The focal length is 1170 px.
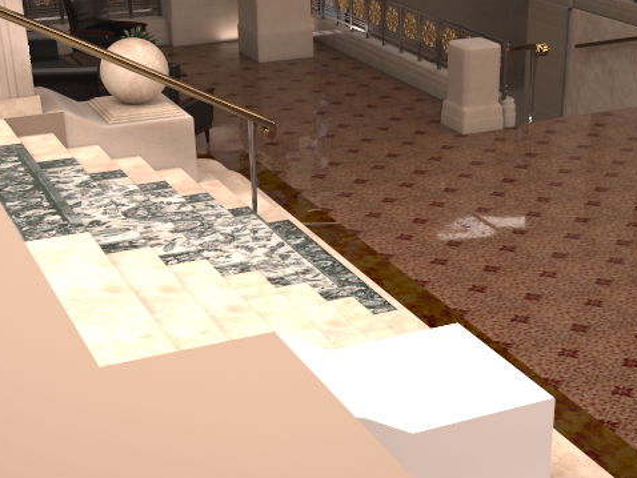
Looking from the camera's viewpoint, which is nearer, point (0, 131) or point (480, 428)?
point (480, 428)

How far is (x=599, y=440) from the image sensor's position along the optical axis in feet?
19.7

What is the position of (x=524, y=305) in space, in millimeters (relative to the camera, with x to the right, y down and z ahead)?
(1345, 434, 7608)

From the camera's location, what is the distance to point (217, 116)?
475 inches

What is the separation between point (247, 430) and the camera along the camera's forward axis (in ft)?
14.1

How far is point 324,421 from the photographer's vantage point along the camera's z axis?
171 inches

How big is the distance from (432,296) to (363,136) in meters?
3.79

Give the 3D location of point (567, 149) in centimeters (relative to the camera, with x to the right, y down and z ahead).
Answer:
(228, -81, 1080)

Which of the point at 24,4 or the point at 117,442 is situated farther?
the point at 24,4

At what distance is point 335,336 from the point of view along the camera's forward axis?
20.4 ft

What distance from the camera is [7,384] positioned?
15.4 feet

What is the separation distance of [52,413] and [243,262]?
2.52 m

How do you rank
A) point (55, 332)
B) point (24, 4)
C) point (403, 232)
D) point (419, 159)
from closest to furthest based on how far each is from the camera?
point (55, 332) → point (403, 232) → point (419, 159) → point (24, 4)

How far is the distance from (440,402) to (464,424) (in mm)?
173

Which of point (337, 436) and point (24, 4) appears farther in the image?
point (24, 4)

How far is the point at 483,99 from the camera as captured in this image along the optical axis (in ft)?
37.1

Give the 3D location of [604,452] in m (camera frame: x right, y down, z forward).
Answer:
(1.47, 1.09, 5.89)

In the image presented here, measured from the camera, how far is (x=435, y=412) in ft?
15.4

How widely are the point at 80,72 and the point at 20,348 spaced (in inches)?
261

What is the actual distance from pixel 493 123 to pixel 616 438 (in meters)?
5.82

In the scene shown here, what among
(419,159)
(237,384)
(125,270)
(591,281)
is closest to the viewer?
(237,384)

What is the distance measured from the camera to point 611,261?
27.1ft

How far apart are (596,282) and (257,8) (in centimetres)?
727
